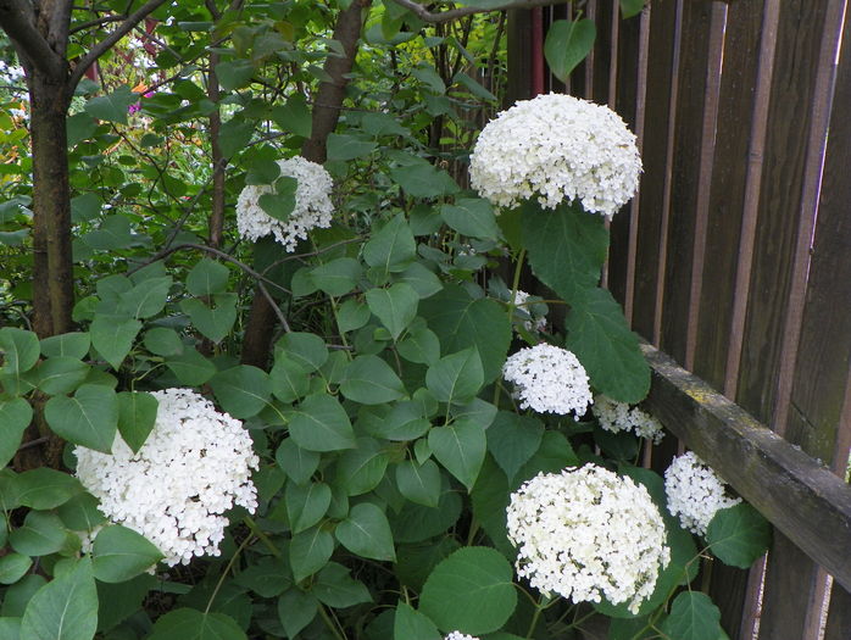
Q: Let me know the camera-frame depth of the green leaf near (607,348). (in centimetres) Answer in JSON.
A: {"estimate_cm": 120.9}
